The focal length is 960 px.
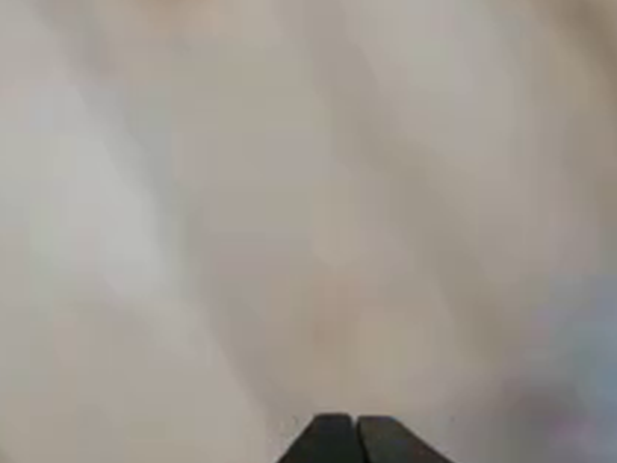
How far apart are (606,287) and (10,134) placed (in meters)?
0.192

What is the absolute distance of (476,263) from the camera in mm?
304

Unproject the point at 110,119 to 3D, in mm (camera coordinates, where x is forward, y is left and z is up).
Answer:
(278, 57, 32)

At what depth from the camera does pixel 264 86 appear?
0.968ft

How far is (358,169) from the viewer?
0.299 metres

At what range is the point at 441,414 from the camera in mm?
290

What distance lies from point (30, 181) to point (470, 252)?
0.444 ft

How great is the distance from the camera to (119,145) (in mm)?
277

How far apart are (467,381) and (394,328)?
29 mm

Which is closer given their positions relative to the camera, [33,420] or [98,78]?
[33,420]

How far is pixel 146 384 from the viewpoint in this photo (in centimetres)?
26.5

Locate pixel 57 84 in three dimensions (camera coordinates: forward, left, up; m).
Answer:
(0.275, 0.072, 0.042)

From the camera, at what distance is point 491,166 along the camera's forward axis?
313 mm

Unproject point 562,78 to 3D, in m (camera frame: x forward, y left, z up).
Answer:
(0.328, -0.084, 0.051)

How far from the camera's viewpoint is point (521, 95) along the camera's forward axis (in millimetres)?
322

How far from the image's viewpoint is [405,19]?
0.315 meters

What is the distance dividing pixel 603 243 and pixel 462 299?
0.056 metres

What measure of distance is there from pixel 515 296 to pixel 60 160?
146 millimetres

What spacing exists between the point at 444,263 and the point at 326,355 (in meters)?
0.049
